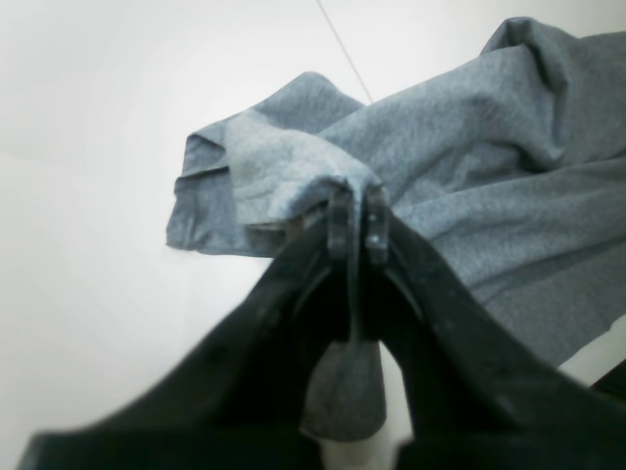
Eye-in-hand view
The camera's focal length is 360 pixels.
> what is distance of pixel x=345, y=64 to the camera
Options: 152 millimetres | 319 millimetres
319 millimetres
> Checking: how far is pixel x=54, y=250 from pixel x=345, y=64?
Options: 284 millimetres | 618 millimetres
284 millimetres
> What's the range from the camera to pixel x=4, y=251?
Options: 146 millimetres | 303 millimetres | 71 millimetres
303 millimetres
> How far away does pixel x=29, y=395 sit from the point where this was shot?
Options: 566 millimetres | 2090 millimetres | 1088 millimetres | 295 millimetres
295 millimetres
